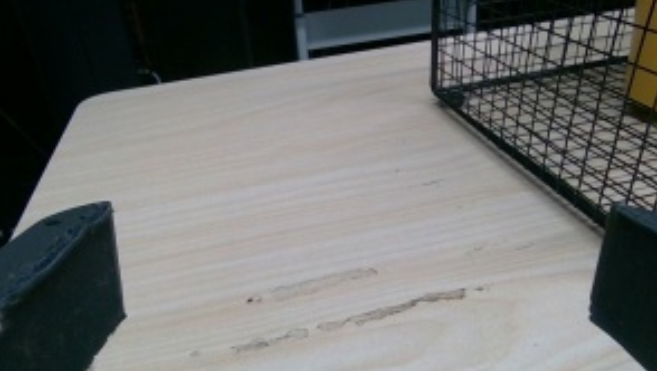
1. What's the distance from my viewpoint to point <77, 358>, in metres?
about 0.072 metres
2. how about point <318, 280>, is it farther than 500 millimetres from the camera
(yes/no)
no
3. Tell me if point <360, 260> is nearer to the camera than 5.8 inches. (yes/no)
no
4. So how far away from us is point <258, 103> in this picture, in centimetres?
about 40.4 centimetres
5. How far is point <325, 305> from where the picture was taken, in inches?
about 8.1 inches
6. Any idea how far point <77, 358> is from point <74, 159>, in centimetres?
about 31.5 centimetres
